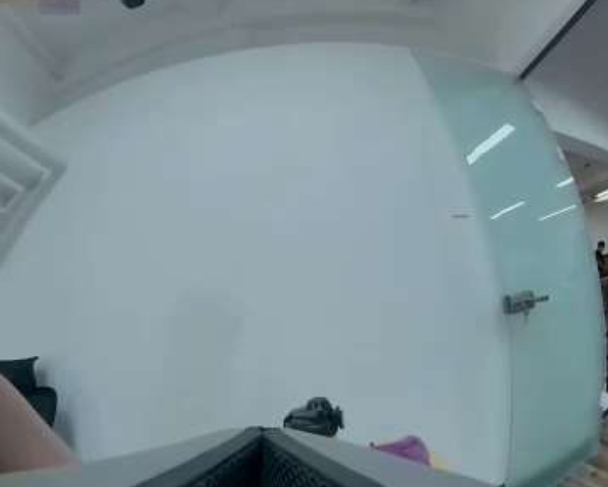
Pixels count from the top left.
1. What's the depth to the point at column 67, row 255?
about 904 mm
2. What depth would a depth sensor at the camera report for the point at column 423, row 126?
about 1209 mm
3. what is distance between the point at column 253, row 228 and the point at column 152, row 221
about 434 mm
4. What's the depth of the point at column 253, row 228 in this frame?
about 991 mm
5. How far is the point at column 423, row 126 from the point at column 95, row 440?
about 2092 mm
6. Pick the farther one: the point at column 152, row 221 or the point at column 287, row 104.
the point at column 287, row 104
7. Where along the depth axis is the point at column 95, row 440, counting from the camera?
about 667 mm
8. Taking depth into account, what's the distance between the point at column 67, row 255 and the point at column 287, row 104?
about 1232 mm
